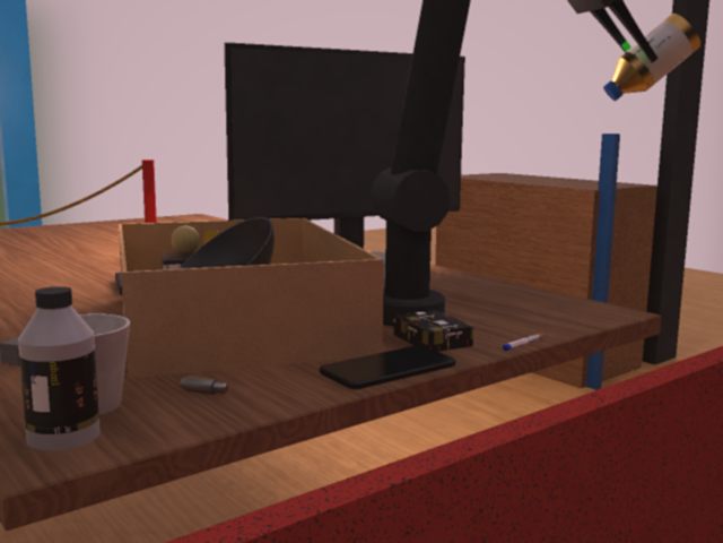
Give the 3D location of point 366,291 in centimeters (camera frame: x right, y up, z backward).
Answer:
(0.6, -2.4, -91.7)

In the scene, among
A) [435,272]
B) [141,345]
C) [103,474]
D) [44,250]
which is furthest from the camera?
[44,250]

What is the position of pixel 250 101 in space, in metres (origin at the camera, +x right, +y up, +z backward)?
(-0.195, 0.298, -1.336)

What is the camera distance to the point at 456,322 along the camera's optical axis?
98.7 centimetres

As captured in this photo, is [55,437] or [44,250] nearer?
[55,437]

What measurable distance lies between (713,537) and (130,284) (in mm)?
610

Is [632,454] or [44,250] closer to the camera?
[632,454]

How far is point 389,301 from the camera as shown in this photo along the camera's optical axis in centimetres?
106.9

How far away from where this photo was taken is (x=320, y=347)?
0.912 metres

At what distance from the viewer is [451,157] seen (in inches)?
61.69

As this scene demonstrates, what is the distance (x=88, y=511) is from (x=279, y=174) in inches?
43.29

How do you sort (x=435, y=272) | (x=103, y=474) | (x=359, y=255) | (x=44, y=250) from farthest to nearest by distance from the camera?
(x=44, y=250) → (x=435, y=272) → (x=359, y=255) → (x=103, y=474)

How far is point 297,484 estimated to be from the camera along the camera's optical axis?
208.9 cm

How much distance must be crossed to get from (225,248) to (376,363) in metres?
0.337

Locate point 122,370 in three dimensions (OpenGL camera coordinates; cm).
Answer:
(-23.7, -9.8, -75.8)

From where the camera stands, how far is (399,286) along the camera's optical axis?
1.080m

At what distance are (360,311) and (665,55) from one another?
62.4 centimetres

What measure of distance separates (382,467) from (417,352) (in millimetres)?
536

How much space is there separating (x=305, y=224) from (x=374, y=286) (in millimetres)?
374

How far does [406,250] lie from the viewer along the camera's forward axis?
1.067 m

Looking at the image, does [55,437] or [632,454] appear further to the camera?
[55,437]

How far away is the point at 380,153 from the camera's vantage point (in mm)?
1483

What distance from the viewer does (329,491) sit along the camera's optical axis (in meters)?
0.368
